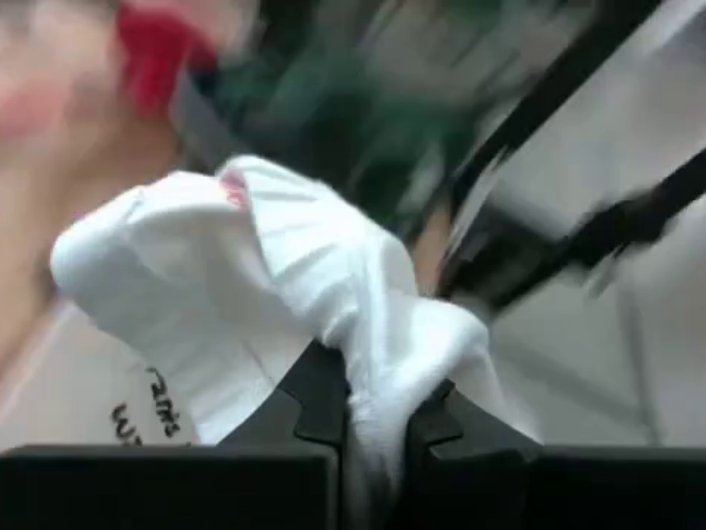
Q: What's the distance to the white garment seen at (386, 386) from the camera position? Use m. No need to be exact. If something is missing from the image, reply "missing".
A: 0.08 m
